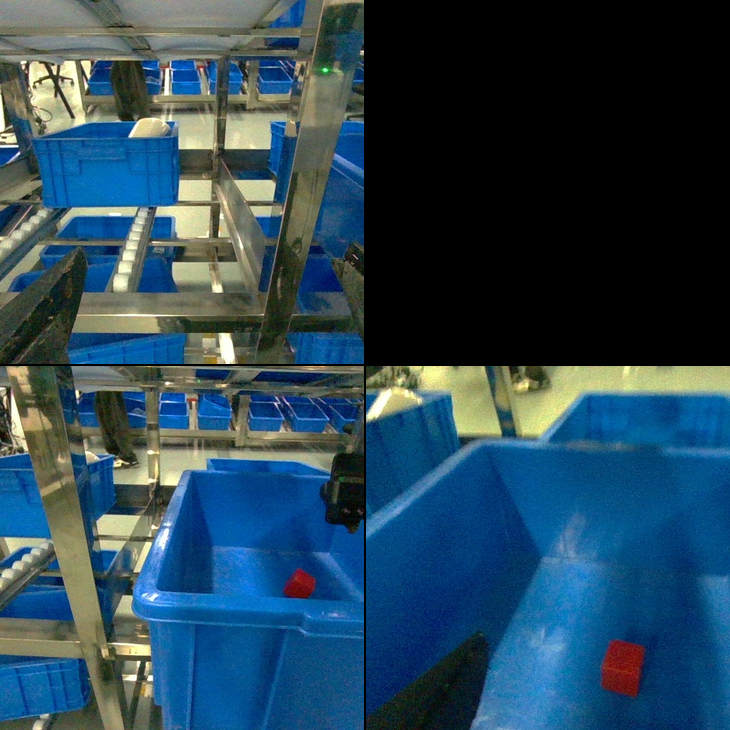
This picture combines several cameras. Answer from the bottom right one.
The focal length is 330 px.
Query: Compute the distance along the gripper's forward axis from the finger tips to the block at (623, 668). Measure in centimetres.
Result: 13.9 centimeters
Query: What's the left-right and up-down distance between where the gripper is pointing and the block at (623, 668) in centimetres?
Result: Right 1.6 centimeters; down 15.8 centimeters
